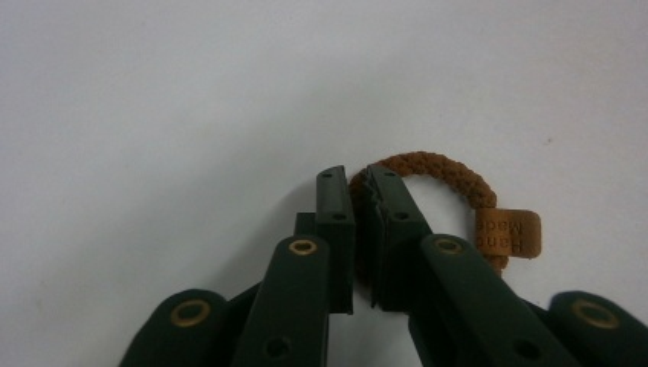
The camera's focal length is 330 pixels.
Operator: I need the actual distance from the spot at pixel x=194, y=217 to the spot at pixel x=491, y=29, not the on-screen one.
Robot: 5.4 in.
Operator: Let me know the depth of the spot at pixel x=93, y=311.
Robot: 4.0 in.
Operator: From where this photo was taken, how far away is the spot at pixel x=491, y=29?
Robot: 5.4 in.
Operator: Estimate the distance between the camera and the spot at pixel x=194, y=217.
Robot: 4.4 in.
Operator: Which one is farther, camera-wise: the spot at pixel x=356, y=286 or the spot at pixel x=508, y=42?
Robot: The spot at pixel x=508, y=42.
